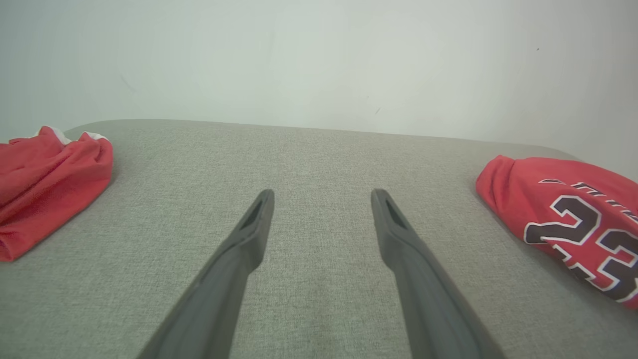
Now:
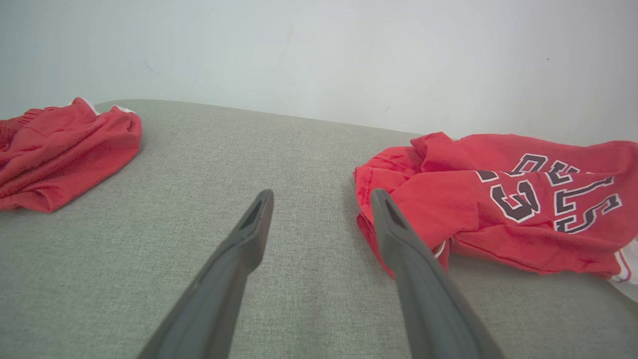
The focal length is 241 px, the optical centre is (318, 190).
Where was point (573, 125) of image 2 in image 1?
[566, 115]
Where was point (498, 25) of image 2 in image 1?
[484, 18]
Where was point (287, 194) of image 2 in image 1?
[274, 218]
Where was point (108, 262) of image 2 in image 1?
[74, 316]
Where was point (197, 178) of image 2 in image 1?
[173, 208]
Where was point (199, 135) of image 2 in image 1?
[177, 157]
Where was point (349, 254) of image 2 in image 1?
[344, 284]
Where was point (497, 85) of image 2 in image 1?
[487, 79]
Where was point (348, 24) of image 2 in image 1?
[330, 27]
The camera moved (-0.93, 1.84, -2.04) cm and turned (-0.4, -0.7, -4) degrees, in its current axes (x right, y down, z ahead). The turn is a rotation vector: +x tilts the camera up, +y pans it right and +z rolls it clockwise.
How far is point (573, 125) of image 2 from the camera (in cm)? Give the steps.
In image 1: (566, 115)
Lens distortion: too large to triangulate
Depth by eye ≈ 68.9 cm
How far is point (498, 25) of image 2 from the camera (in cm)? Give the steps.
In image 1: (484, 18)
Lens distortion: too large to triangulate
Depth by eye ≈ 53.8 cm
